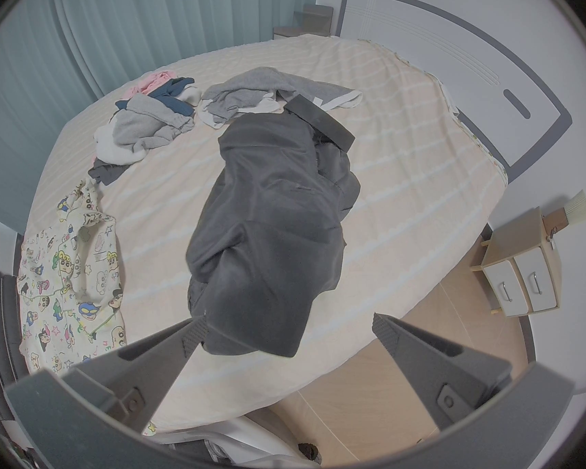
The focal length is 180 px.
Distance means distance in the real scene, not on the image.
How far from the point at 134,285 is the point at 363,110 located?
691 millimetres

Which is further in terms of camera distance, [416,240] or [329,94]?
[329,94]

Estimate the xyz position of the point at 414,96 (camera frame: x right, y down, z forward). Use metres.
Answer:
(0.435, -0.476, 0.447)

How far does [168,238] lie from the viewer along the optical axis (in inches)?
10.49

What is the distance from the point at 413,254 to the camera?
292mm

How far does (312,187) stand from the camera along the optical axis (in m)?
0.21

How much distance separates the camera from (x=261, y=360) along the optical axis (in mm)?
218

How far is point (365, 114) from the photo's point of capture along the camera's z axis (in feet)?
1.41

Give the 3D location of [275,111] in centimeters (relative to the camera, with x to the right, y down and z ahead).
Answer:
(-4.1, -31.4, 39.3)

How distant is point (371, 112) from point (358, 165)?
0.799 feet

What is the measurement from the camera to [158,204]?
0.942 feet

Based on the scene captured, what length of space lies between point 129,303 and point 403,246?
0.49 metres

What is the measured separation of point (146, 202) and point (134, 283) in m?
0.16

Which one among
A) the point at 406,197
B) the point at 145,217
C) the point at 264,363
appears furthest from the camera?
the point at 406,197

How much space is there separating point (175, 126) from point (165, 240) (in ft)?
0.98

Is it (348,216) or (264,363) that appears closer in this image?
(264,363)

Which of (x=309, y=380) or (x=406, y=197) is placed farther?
(x=406, y=197)

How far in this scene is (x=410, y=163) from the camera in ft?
1.22

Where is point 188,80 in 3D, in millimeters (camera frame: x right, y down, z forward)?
(-281, -422, 335)

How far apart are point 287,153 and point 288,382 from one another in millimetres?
321

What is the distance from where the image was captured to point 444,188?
359 mm

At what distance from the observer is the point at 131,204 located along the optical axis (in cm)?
28.1

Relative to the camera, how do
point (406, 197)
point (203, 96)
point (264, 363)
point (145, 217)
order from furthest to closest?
point (203, 96), point (406, 197), point (145, 217), point (264, 363)
